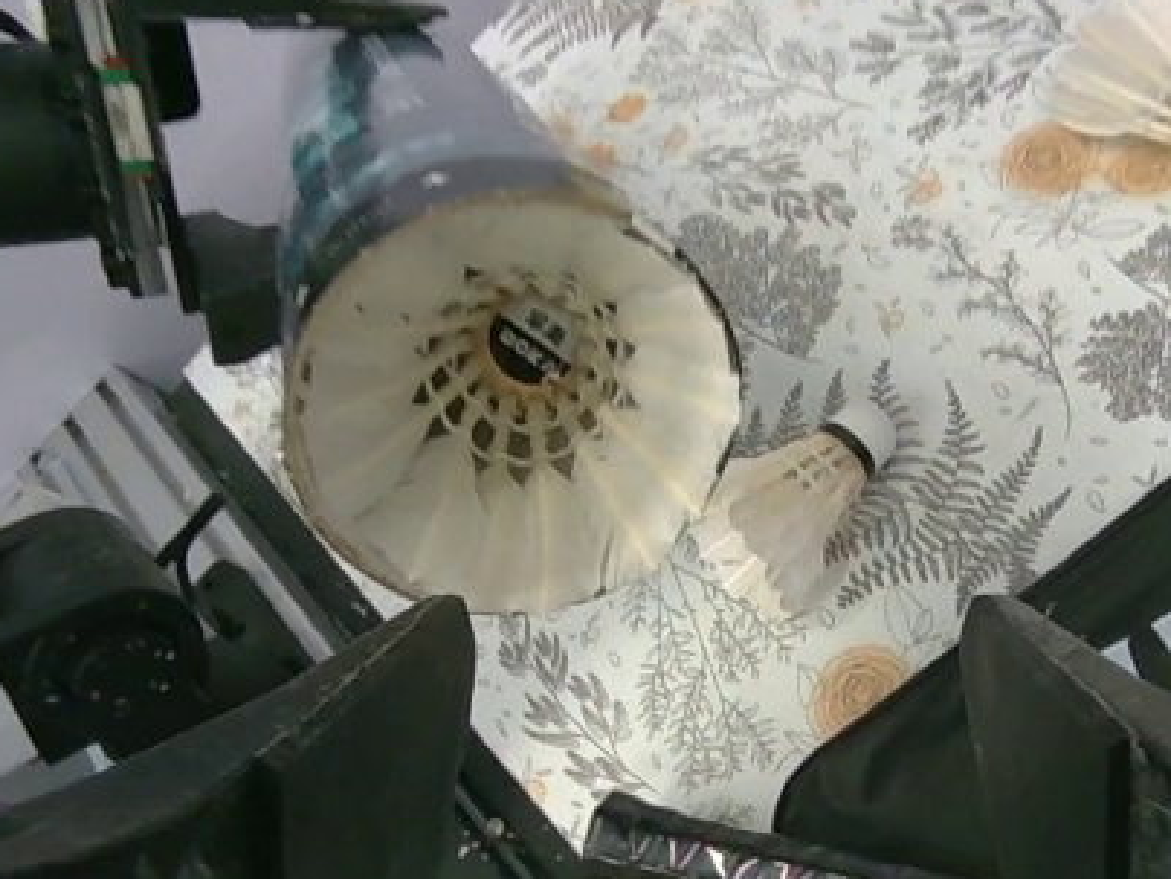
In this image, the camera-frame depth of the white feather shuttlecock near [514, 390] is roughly 17.4 centimetres.
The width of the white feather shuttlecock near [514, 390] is 6.4 centimetres.
